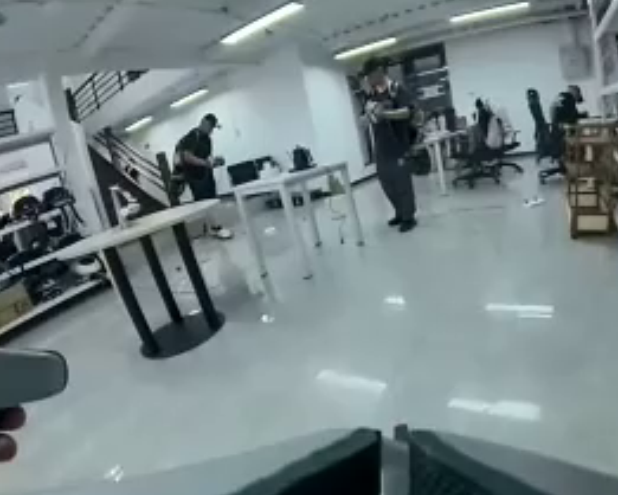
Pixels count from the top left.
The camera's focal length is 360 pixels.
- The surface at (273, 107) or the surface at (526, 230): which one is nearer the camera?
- The surface at (526, 230) is nearer the lens.
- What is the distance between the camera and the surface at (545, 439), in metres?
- The surface at (545, 439) sits about 0.82m away.
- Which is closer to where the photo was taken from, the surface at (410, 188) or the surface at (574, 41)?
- The surface at (410, 188) is nearer.
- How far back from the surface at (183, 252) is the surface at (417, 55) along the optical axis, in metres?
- I'd say 3.02m.
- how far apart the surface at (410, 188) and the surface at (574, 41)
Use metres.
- That's roughly 4.32m.
